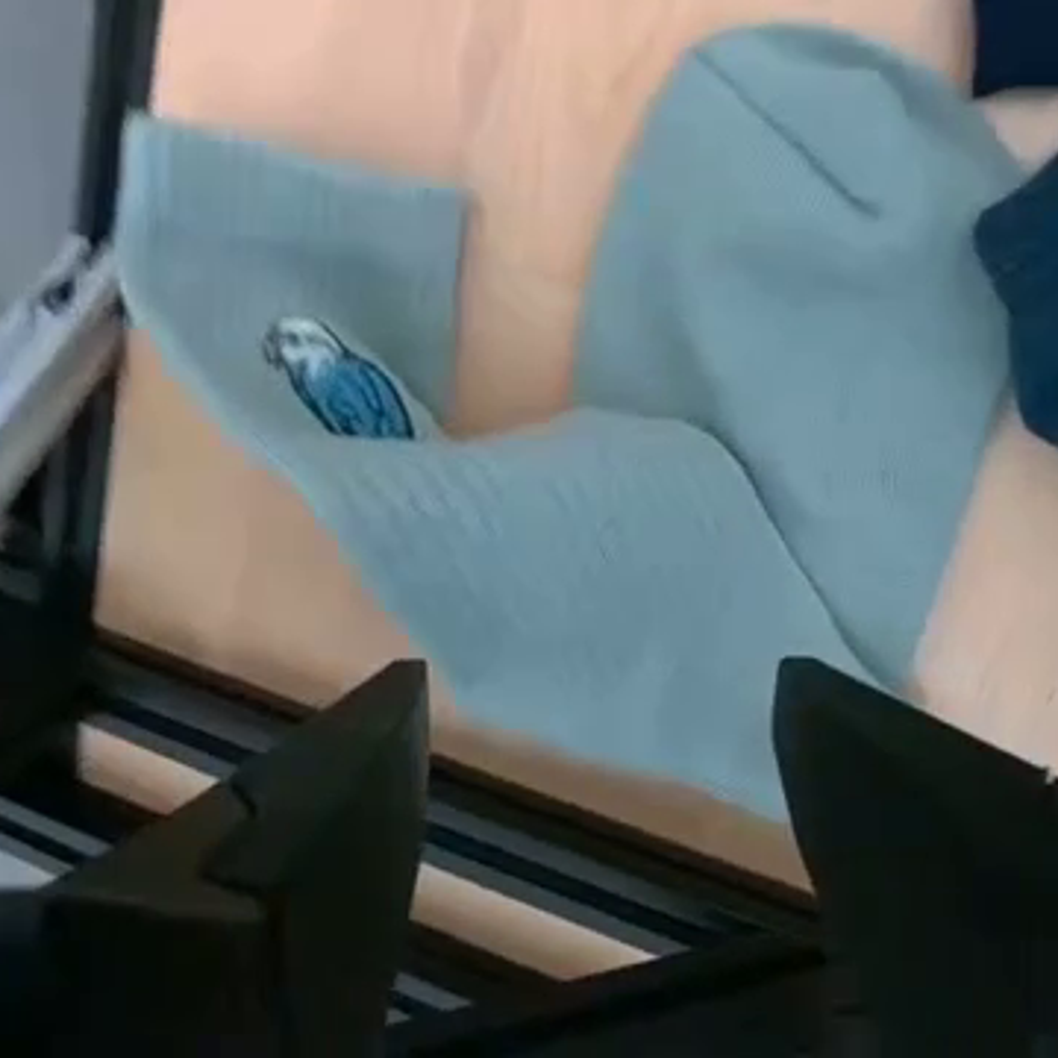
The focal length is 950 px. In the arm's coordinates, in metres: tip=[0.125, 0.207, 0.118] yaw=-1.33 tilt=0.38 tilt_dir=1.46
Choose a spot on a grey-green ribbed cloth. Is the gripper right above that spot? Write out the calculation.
Grey-green ribbed cloth: at (689, 533)
Going straight down, the gripper lands at: (741, 491)
Error right in the picture: about -0.012 m
Error up in the picture: about -0.010 m
Picture right, in the arm's axes = (cos(yaw), sin(yaw)) = (cos(-1.33), sin(-1.33)) = (0.238, -0.971)
Picture up, in the arm's axes = (-sin(yaw), cos(yaw)) = (0.971, 0.238)
Move = error right * picture right + error up * picture up = -0.012 * (0.238, -0.971) + (-0.010) * (0.971, 0.238) = (-0.013, 0.009) m
Target = tip + move = (0.125, 0.207) + (-0.013, 0.009) = (0.112, 0.216) m
Distance to move = sqrt((-0.013)^2 + 0.009^2) = 0.016 m
Lined up (within 0.02 m)? 0.016 < 0.02, so yes
